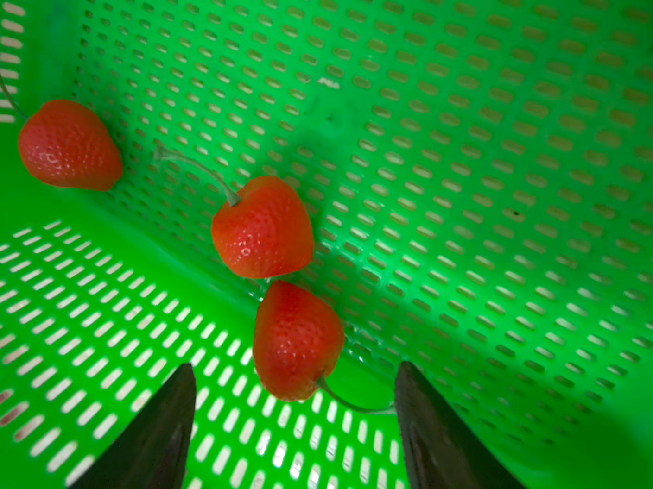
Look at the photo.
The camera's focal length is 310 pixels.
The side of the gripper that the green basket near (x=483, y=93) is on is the right.
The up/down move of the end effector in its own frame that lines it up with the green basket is 7.1 centimetres up.
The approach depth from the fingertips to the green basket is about 6.7 centimetres.
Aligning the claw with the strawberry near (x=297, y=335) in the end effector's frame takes 0.3 centimetres right and 2.7 centimetres down.
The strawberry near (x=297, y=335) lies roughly 5.2 centimetres from the fingertips.
